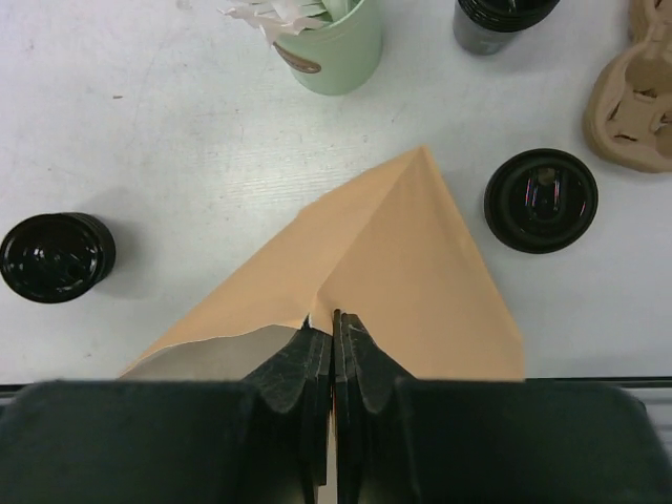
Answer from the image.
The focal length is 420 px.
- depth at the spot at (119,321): 504 millimeters.
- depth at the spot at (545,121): 429 millimeters.
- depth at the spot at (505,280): 446 millimeters.
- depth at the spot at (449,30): 434 millimeters.
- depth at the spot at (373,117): 450 millimeters.
